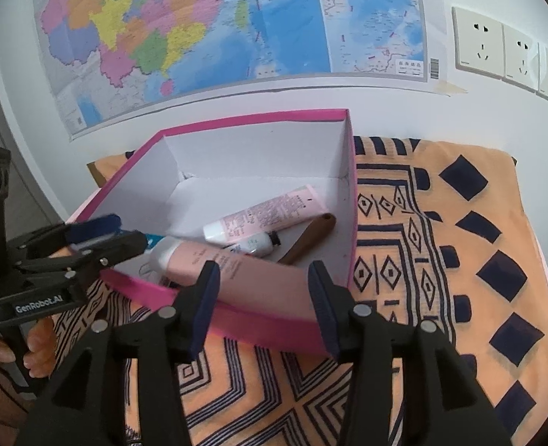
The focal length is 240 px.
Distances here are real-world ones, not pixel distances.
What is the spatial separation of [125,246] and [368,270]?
8.58 inches

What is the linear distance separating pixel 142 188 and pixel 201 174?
10.5 cm

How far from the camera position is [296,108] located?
303mm

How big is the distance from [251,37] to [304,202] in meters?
0.233

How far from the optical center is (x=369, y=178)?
29.8cm

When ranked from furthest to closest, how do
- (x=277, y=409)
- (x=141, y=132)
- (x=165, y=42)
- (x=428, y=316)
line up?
(x=141, y=132) → (x=165, y=42) → (x=428, y=316) → (x=277, y=409)

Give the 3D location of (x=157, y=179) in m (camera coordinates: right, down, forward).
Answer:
(-0.185, -0.068, 0.335)

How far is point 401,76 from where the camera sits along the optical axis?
22.2 centimetres

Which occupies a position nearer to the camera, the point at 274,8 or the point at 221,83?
the point at 274,8

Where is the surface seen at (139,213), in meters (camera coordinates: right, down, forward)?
(-0.198, -0.012, 0.307)

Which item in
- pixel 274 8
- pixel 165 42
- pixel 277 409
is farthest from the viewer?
pixel 165 42

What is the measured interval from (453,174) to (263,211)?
262 mm

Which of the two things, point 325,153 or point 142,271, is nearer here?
point 142,271

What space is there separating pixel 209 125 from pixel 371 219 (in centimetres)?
25.0

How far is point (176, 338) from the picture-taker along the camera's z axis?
2.50 inches

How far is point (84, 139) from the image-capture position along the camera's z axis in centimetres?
48.9

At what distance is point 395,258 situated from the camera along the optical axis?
0.225 metres

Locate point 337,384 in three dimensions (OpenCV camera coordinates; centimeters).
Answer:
(5.3, 13.1, 15.2)

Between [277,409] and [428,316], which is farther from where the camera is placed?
[428,316]

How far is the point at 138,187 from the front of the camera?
300 mm

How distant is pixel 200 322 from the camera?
73mm

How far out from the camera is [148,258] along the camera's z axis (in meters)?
0.225
